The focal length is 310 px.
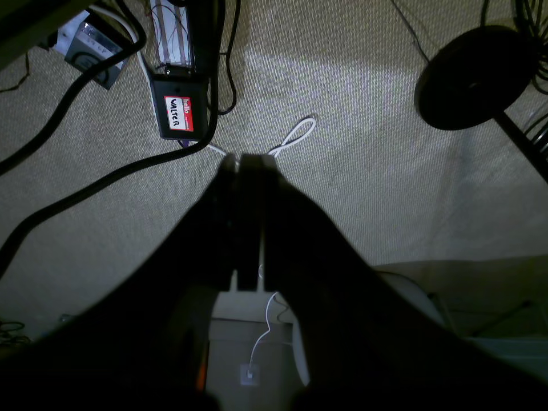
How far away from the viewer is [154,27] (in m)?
0.534

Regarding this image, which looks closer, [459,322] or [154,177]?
[154,177]

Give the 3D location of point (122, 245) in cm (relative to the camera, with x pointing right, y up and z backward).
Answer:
(-49.5, -12.9, -98.9)

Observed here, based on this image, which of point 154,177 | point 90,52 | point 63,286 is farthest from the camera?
point 63,286

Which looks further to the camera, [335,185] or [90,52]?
[335,185]

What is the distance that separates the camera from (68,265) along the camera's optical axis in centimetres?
105.5

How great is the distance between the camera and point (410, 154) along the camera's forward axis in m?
0.784

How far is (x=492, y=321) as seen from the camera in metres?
1.546

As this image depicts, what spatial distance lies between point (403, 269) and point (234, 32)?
97.5 cm

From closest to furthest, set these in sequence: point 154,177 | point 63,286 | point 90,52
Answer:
point 90,52
point 154,177
point 63,286

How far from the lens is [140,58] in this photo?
575mm

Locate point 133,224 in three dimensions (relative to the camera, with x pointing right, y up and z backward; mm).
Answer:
(-426, -58, -922)

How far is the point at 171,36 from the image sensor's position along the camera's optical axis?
52.5 centimetres

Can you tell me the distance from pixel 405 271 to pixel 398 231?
255 millimetres

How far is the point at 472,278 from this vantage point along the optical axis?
4.053ft

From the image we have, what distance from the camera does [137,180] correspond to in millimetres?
795

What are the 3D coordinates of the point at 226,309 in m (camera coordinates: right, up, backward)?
(-0.209, -0.457, -1.362)

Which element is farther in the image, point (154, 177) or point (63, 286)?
point (63, 286)

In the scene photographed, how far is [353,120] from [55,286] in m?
1.219

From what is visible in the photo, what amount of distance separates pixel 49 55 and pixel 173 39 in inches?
9.93

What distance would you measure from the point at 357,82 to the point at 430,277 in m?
0.886

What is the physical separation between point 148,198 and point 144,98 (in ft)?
0.985

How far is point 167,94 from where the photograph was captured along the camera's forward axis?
1.913 feet
